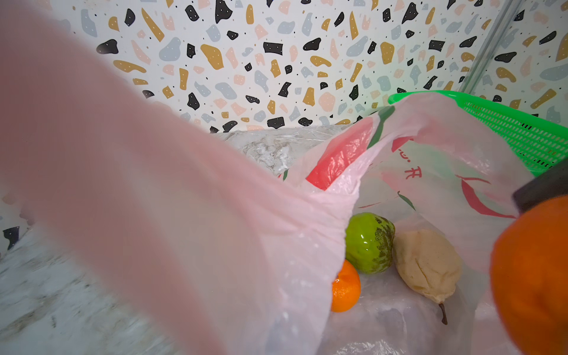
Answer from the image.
[request] Estimate depth: point [325, 58].
Options: 12.5 cm | 121.0 cm | 56.7 cm | 26.6 cm
[reply] 56.7 cm
[request] Estimate depth: point [464, 29].
Options: 167.6 cm | 34.2 cm | 98.7 cm | 58.1 cm
[reply] 58.1 cm
[request] Estimate depth: point [203, 97].
Options: 89.1 cm | 56.6 cm | 140.3 cm | 36.0 cm
[reply] 56.6 cm
[request] Estimate depth: point [492, 25].
Options: 403.4 cm | 212.2 cm | 58.7 cm | 111.6 cm
[reply] 58.7 cm
[request] Estimate depth: point [159, 93].
Options: 53.7 cm | 155.7 cm | 265.0 cm | 91.4 cm
[reply] 53.7 cm
